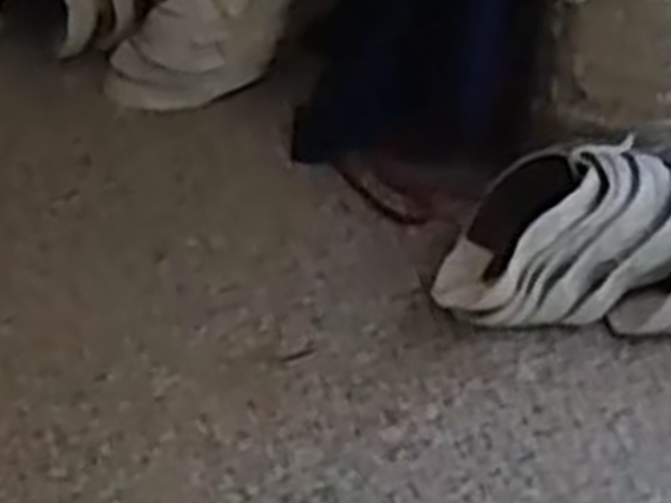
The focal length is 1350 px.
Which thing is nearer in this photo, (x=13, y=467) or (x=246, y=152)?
(x=13, y=467)

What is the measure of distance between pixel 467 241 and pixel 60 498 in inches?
19.73

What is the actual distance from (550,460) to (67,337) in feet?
1.473

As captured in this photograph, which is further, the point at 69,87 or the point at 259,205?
the point at 69,87

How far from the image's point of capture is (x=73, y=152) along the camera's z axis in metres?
1.529

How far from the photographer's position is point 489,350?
50.80 inches

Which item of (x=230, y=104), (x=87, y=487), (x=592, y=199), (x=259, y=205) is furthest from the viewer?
(x=230, y=104)

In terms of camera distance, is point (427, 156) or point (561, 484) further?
point (427, 156)

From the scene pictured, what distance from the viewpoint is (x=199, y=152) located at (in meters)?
1.545

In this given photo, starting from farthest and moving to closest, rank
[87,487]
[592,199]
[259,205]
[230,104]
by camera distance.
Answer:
[230,104] → [259,205] → [592,199] → [87,487]

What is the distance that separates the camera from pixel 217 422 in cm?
117.7

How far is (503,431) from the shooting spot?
3.929 ft

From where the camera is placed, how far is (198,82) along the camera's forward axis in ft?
5.355

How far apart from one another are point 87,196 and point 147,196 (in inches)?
2.56

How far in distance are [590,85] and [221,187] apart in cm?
40.7

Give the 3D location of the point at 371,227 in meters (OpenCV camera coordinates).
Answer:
(0.038, -0.026, 1.442)

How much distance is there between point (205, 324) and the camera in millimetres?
1288

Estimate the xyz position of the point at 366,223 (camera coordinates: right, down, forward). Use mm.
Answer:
(32, -30, 1446)

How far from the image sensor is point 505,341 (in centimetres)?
130.0

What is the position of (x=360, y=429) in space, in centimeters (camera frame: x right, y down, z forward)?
(2.1, 15.5, 118.8)

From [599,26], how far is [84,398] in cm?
63.9

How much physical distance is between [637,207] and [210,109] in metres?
0.557

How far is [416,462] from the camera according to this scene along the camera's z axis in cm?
115.6
